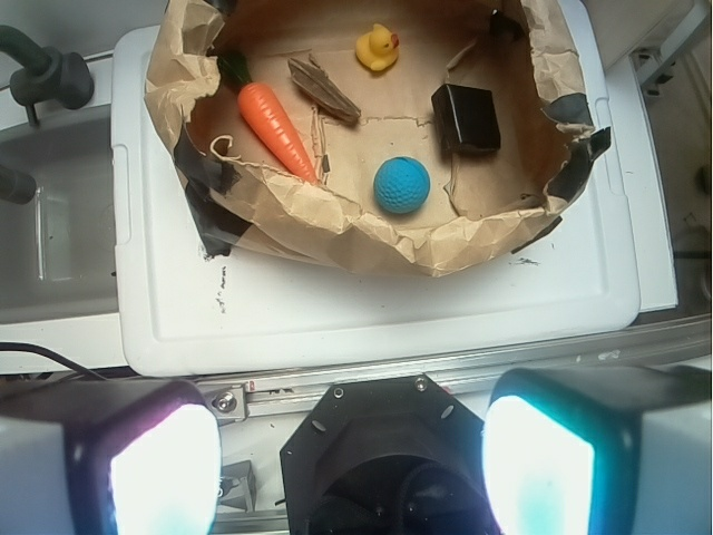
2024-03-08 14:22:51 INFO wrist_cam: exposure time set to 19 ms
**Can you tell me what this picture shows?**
A gripper's camera looks down at a torn brown paper container on a white plastic surface, holding a few small objects such as a toy duck, a carrot and a ball.

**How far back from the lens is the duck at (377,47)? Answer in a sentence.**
The duck at (377,47) sits about 27.8 cm away.

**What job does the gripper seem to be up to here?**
Probably picking up small objects

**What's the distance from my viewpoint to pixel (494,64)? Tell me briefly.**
Close to 28.3 cm.

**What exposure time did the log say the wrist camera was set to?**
19 ms

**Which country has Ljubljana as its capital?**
Slovenia

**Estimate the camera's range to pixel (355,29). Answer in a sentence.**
I'd say 29.3 cm.

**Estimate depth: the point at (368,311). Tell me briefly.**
Looks like 28.2 cm.

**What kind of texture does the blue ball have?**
Dimpled, like a golf ball

